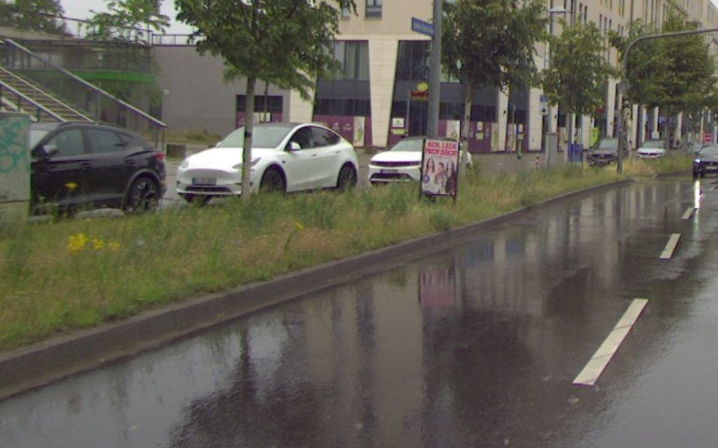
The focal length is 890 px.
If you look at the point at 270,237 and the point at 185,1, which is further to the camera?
the point at 185,1

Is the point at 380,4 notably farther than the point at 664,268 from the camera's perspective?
Yes

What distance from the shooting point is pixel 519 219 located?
1540cm

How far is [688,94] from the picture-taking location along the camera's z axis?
5312 centimetres

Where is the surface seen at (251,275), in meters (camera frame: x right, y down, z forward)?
(-0.90, 0.42, 7.93)

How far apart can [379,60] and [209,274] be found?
163ft

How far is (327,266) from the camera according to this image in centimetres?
890

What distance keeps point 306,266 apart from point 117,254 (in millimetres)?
1728

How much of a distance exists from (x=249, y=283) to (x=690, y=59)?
138 feet

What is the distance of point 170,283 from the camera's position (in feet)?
23.7

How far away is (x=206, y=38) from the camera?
42.6ft

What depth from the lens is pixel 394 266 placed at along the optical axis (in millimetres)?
10221

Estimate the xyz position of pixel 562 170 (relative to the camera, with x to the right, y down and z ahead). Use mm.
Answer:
(6446, -1609, 27514)

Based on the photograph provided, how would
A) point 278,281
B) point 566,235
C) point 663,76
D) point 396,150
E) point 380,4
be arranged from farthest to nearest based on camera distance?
point 380,4
point 663,76
point 566,235
point 396,150
point 278,281

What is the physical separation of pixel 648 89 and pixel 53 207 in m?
32.1

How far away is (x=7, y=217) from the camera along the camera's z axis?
413 inches

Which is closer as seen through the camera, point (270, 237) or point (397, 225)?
point (270, 237)

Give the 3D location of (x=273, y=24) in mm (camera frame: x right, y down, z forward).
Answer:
(-1266, -2887, 13422)

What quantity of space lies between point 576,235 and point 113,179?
721 inches

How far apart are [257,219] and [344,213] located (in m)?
1.97

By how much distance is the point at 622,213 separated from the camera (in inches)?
1341

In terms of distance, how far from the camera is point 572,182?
2290 centimetres

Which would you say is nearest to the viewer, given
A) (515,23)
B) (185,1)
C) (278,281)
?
(278,281)
